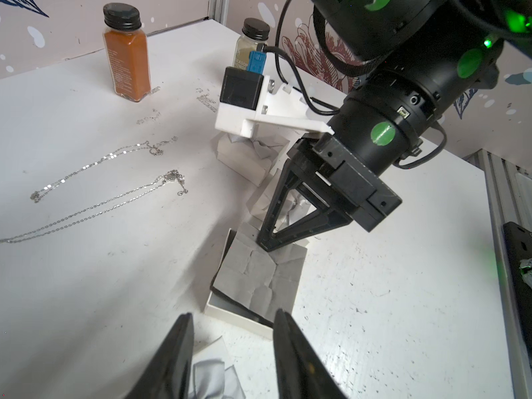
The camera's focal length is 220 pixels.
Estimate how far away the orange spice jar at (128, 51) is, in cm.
29.0
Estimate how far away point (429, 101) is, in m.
0.145
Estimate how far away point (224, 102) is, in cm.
17.4
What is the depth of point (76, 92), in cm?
33.5
